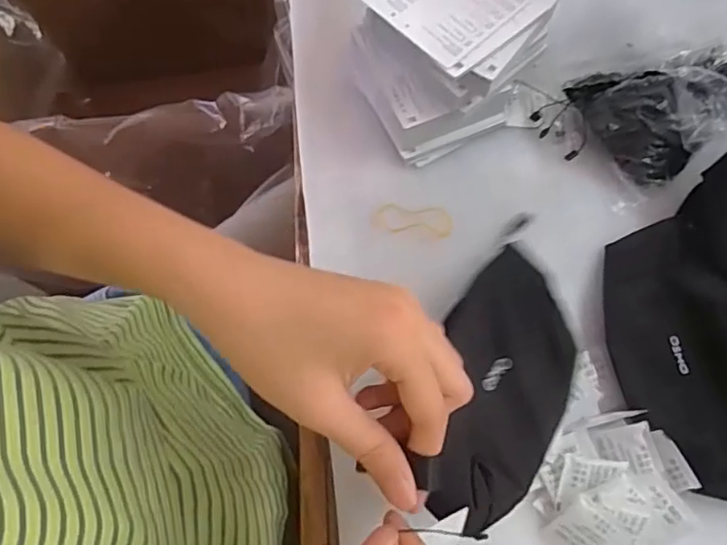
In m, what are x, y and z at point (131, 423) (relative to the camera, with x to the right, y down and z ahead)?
(-0.114, 0.074, 0.302)

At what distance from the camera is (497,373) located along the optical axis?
355 millimetres

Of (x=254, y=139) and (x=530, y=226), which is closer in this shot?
(x=530, y=226)

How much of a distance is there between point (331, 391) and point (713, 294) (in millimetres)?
306

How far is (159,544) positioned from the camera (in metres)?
0.29

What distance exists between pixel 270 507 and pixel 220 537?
42 mm

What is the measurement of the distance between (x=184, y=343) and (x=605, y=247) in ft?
1.05

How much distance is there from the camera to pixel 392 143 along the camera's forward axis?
0.45 m

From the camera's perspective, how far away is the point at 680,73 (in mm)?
377

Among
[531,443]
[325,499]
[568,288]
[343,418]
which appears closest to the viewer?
[343,418]

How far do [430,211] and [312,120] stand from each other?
121mm

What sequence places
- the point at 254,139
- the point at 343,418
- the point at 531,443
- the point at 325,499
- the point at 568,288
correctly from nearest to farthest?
the point at 343,418 → the point at 531,443 → the point at 325,499 → the point at 568,288 → the point at 254,139

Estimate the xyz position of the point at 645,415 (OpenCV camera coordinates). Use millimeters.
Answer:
(177, 89, 367)

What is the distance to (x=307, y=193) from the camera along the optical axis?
1.513 feet

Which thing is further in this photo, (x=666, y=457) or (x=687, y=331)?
(x=687, y=331)

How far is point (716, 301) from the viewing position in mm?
400

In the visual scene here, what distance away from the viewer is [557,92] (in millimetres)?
459

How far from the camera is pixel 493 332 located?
0.36 meters

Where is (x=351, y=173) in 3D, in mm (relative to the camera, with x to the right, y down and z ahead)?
(-9, -78, 460)

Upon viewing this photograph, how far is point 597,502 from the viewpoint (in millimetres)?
361

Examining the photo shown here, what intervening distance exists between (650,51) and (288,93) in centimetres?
38.2

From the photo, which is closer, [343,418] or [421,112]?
[343,418]

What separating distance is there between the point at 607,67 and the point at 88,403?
423 mm
